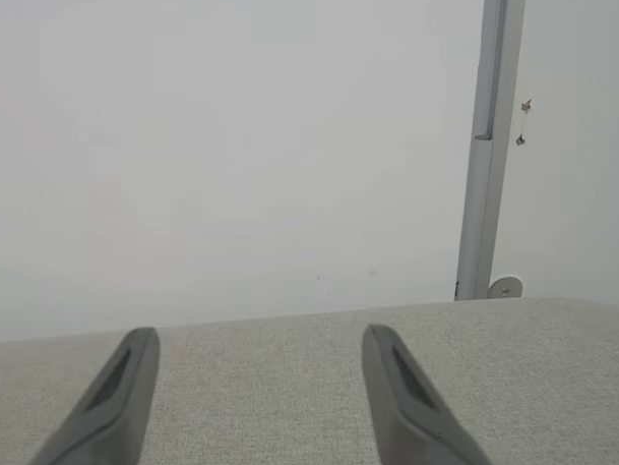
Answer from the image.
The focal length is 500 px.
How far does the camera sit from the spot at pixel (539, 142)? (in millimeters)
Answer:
Around 659 millimeters.
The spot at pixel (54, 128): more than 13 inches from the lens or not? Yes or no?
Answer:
Yes.
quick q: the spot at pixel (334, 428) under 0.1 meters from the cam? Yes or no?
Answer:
No.
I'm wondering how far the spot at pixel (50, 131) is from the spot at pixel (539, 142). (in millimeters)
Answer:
Around 567 millimeters.
